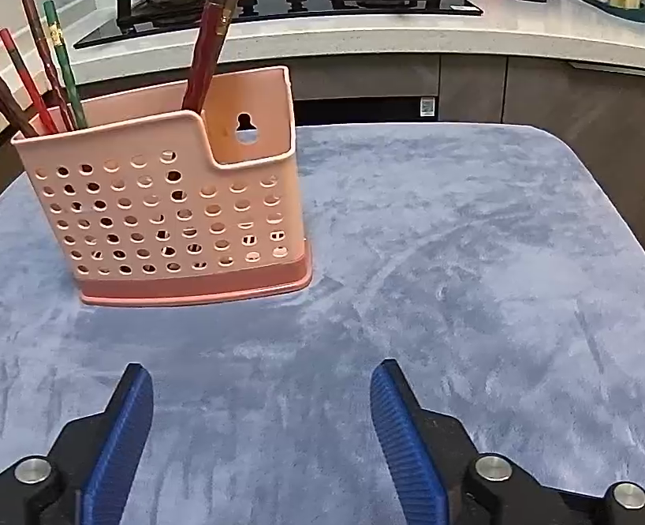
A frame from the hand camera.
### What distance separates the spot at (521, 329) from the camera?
0.308 m

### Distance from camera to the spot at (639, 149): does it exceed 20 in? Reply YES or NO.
YES

